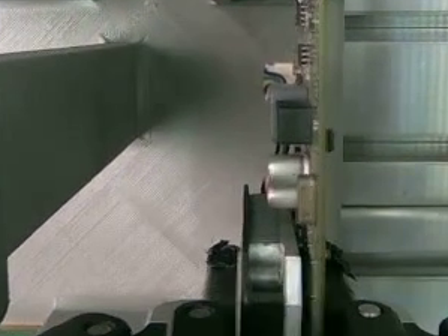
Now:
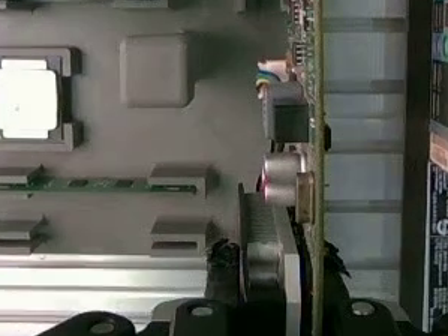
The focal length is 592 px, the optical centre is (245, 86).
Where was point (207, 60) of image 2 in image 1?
[159, 98]
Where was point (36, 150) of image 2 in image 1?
out of view
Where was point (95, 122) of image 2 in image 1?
out of view
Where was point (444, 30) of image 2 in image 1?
out of view
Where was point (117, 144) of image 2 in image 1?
out of view
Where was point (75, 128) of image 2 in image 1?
out of view
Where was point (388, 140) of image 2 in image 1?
out of view
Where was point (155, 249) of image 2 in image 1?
out of view
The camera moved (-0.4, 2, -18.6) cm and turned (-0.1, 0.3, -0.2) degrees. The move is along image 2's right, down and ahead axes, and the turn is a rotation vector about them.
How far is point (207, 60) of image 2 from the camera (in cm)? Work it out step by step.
In image 1: (159, 98)
Lens distortion: small
With the camera's turn undone = (159, 98) rotated by (0.1, -0.3, 0.2) degrees = (156, 97)
Disparity in x = 156 - 207 = -51 px
Pixels from centre = 156 - 245 = -89 px
Depth = (focal length * move right - pixels from centre * move ahead) / disparity = (592 * (-0.4) - (-89) * (-18.6)) / (-51) = (-236.8 - 1655.4) / (-51) = -1892.2 / (-51) = 37.1 cm
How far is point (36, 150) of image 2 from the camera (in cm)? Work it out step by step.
In image 1: out of view, so can't triangulate
Estimated depth: about 38.2 cm
